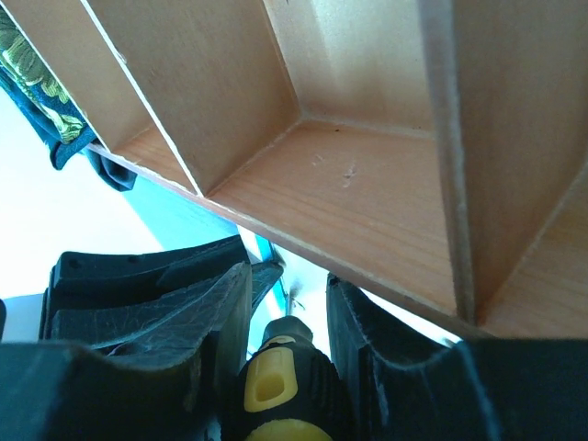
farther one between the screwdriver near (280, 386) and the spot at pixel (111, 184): the spot at pixel (111, 184)
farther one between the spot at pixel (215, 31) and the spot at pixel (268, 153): the spot at pixel (268, 153)
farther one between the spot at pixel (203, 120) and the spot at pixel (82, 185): the spot at pixel (82, 185)
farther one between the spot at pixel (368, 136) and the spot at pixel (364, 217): the spot at pixel (368, 136)
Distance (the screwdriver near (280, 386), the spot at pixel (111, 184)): 349 millimetres
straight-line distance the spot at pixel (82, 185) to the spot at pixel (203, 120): 607 millimetres
